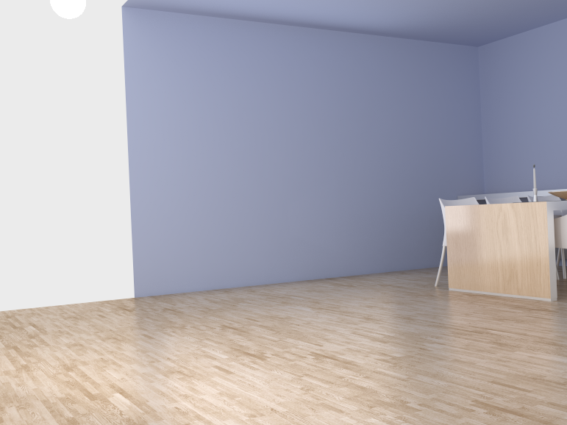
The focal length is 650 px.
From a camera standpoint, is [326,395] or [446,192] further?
[446,192]

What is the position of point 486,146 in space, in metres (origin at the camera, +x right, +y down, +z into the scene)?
(2.52, -0.82, 8.24)

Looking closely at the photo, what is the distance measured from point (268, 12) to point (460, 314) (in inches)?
141

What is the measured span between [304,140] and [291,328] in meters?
3.27

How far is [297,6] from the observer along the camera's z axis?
6.29m

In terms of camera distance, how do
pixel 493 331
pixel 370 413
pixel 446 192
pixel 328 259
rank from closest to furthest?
pixel 370 413 < pixel 493 331 < pixel 328 259 < pixel 446 192

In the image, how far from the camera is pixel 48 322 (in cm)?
466

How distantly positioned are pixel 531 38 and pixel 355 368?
5.94m

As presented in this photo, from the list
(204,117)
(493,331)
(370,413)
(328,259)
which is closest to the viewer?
(370,413)

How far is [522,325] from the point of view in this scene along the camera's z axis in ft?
12.7

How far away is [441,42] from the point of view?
26.1 feet

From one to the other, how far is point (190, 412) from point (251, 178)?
4.39 meters

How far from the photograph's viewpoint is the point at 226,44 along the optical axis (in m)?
6.52

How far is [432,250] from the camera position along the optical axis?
25.7ft

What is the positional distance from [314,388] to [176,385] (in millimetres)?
595

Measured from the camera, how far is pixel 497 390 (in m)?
2.53

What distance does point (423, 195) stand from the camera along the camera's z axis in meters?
7.78

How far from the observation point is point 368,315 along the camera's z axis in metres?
4.43

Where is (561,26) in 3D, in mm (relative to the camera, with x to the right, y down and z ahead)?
(3034, -2038, 7291)

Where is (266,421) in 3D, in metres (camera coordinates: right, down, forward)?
(-0.06, 0.72, 2.24)

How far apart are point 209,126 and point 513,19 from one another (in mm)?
3519

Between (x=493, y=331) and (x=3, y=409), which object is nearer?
(x=3, y=409)

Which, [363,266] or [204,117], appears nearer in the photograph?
[204,117]
